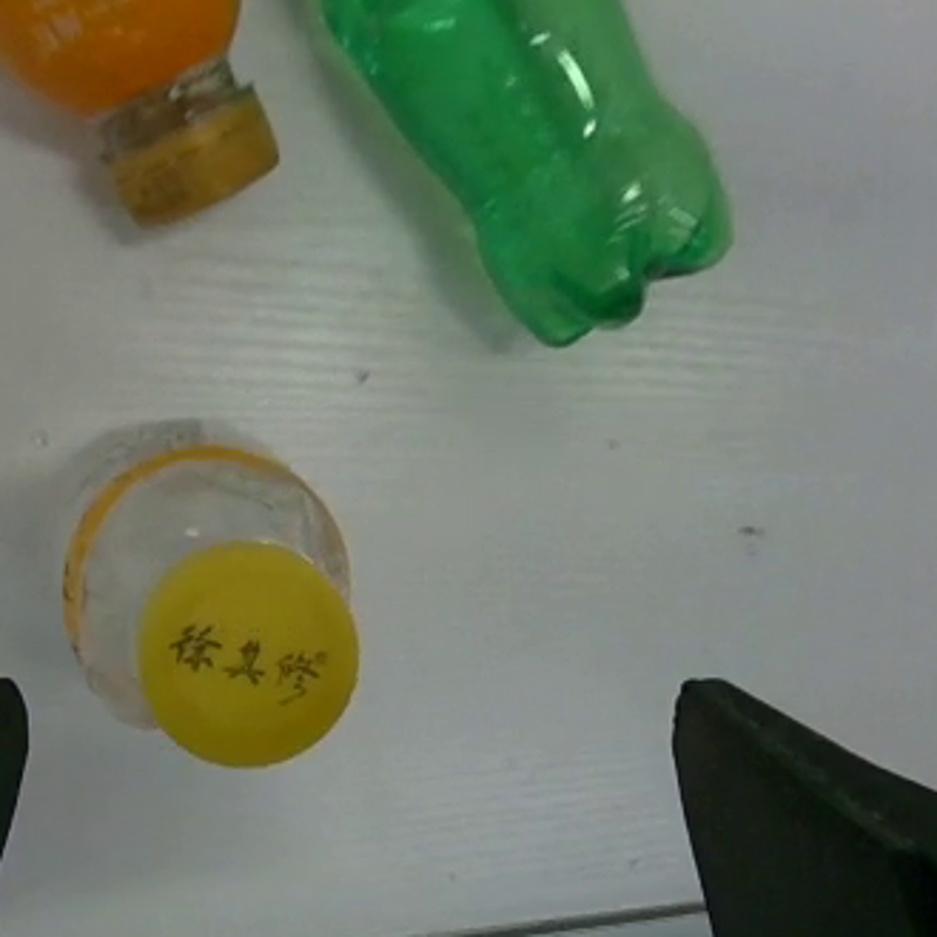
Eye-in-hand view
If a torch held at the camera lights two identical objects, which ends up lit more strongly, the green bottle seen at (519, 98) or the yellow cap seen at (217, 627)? the yellow cap
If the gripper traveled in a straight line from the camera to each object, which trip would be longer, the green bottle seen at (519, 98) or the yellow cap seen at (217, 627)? the green bottle
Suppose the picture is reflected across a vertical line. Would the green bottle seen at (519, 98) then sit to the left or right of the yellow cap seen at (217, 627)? left
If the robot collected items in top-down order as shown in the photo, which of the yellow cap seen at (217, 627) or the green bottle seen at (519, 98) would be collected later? the yellow cap
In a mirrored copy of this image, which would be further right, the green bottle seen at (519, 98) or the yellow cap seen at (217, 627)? the yellow cap
